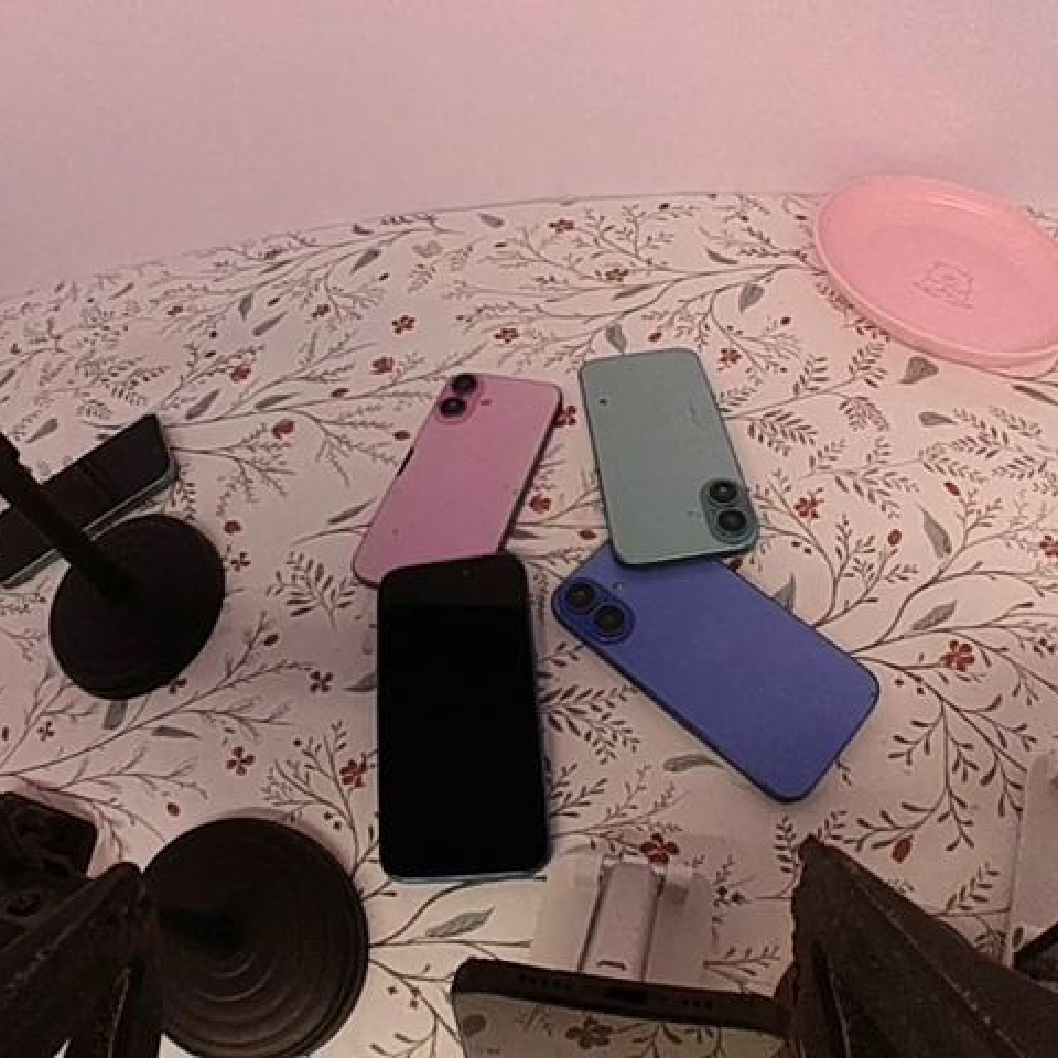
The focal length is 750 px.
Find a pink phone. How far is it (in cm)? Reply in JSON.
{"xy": [450, 505], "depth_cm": 38.3}
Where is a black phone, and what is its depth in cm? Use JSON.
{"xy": [455, 695], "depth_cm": 31.7}
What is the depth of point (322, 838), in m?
0.302
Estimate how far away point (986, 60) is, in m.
0.373
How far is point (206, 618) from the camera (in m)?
0.375
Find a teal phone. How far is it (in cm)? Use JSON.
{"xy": [671, 474], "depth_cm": 36.0}
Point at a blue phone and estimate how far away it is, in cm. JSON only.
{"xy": [750, 677], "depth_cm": 30.0}
